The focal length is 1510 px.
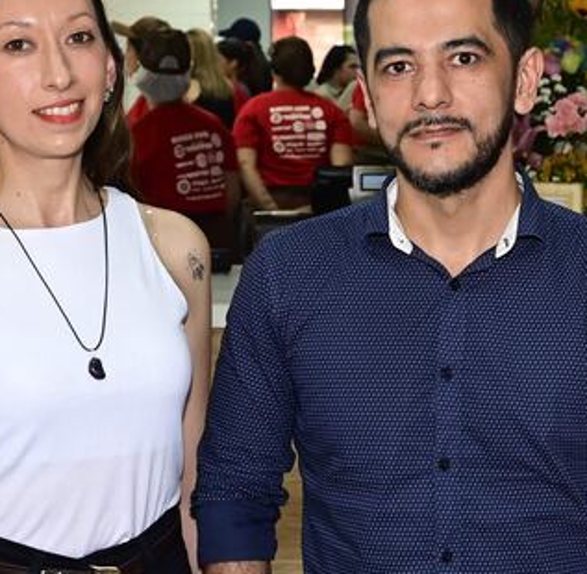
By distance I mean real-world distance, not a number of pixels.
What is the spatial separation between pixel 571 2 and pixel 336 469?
176 centimetres

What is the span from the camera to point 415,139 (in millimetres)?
1541

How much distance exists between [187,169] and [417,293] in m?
2.96

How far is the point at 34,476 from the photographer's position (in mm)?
1665

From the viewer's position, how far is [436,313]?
1.56 m

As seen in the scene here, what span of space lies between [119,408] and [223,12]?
10527 mm

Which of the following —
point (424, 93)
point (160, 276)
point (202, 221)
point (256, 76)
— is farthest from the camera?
point (256, 76)

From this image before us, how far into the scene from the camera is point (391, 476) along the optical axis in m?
1.55

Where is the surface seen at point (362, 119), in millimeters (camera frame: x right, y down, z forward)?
(206, -503, 4513)

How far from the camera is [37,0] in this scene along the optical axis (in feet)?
5.65

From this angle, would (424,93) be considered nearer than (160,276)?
Yes

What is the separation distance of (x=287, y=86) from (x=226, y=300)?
7.93ft

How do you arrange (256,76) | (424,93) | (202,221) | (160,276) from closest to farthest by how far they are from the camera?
(424,93)
(160,276)
(202,221)
(256,76)

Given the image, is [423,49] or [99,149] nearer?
[423,49]

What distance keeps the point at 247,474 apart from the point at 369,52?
472 mm

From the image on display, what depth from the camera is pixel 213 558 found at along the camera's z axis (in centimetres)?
165

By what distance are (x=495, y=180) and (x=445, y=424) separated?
26 centimetres

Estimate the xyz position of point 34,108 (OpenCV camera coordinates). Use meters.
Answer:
(-0.29, -0.20, 1.71)

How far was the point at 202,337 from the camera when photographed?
190 cm

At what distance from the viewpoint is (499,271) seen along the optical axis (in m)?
1.57

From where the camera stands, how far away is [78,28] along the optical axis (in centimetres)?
175

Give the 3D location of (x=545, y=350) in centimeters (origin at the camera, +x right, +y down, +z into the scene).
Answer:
(26, 7, 153)

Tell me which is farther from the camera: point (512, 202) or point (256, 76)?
point (256, 76)
